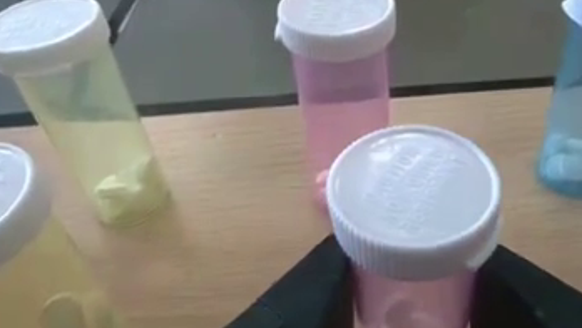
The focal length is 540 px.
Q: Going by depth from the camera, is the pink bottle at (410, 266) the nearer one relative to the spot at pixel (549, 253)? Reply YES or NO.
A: YES.
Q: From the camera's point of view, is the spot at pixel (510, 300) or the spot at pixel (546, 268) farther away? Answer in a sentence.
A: Comparing the spot at pixel (510, 300) and the spot at pixel (546, 268), the more distant object is the spot at pixel (546, 268).
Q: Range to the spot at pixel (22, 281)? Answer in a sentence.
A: The camera depth at the spot at pixel (22, 281) is 3.8 inches.
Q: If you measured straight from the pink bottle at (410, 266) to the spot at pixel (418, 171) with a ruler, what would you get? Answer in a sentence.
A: The real-world distance between the pink bottle at (410, 266) and the spot at pixel (418, 171) is approximately 0.6 inches.
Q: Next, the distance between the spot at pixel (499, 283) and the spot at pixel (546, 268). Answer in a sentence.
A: The real-world distance between the spot at pixel (499, 283) and the spot at pixel (546, 268) is approximately 2.5 inches.
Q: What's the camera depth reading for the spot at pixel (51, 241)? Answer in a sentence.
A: The spot at pixel (51, 241) lies at roughly 3.9 inches from the camera.
